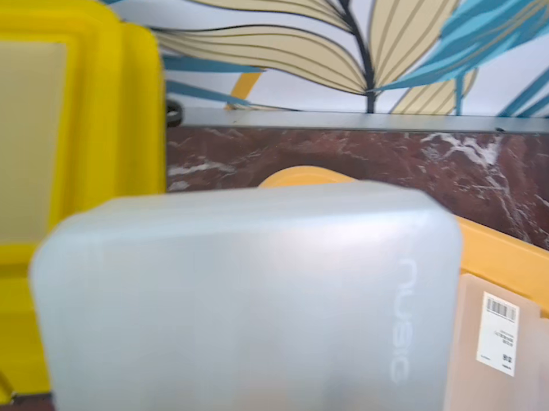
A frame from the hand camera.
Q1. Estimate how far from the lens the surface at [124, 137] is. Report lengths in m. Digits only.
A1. 0.176

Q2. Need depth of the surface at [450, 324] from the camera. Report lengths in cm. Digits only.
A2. 6.7

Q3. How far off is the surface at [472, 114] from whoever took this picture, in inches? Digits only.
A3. 18.9

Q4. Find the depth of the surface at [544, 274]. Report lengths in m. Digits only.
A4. 0.311

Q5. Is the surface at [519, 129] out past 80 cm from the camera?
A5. No.

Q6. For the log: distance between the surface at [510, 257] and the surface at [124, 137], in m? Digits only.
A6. 0.296

